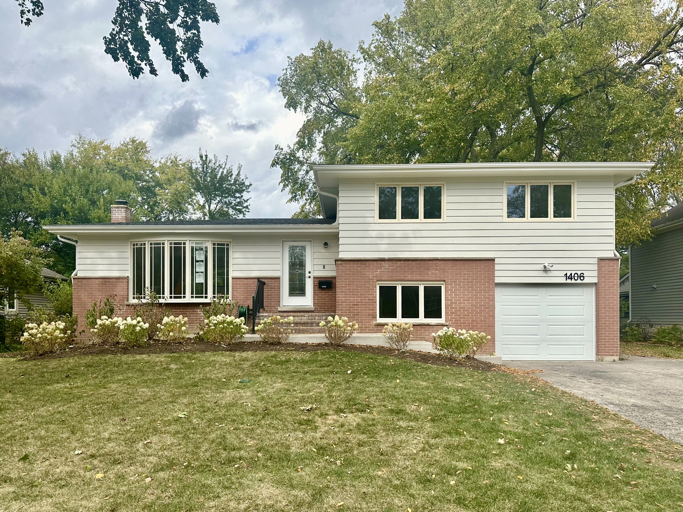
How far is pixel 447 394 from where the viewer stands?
6773mm

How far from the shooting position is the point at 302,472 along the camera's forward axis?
14.1ft

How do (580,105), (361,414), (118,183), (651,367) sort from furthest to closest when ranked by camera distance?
(118,183)
(580,105)
(651,367)
(361,414)

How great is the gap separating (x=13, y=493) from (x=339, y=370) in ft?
16.4

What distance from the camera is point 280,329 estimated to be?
10312 millimetres

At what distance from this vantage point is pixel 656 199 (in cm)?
1952

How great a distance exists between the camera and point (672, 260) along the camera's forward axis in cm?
1730

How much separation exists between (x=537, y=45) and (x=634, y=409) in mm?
13266

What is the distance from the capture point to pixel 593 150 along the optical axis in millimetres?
17719

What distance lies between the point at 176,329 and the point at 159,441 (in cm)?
578

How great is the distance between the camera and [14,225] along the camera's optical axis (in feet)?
87.6

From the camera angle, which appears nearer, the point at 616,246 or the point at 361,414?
the point at 361,414

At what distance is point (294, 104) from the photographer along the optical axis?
2764 cm

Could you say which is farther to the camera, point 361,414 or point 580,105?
point 580,105

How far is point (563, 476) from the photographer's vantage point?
13.9ft

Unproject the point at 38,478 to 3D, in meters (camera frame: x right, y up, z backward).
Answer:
(-2.72, -2.00, -4.12)

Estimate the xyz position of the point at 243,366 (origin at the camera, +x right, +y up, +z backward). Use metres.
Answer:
(-1.77, -1.99, -8.29)

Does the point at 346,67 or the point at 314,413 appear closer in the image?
the point at 314,413

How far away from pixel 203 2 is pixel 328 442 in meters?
6.48

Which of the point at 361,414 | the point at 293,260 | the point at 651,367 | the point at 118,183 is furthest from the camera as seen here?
the point at 118,183

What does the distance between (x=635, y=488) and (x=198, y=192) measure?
36.3 m

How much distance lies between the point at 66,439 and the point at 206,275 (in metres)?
7.74

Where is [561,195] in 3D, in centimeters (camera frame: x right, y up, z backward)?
(549, 152, -1147)
